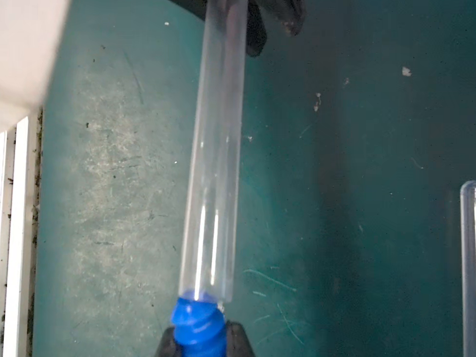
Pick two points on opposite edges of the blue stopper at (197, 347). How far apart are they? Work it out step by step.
Actual size ≈ 1.1 cm
Endpoints: (181, 347), (224, 347)
Apparent size = 224 − 181 = 43 px
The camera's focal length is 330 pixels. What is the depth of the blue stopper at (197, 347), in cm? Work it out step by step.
Depth = focal length × actual size ÷ apparent size = 330 × 1.1 ÷ 43 = 8.4 cm
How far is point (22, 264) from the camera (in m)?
0.23
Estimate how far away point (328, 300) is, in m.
0.20
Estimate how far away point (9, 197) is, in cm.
24.4
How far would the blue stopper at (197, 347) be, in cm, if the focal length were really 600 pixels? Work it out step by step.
Depth = focal length × actual size ÷ apparent size = 600 × 1.1 ÷ 43 = 15.3 cm
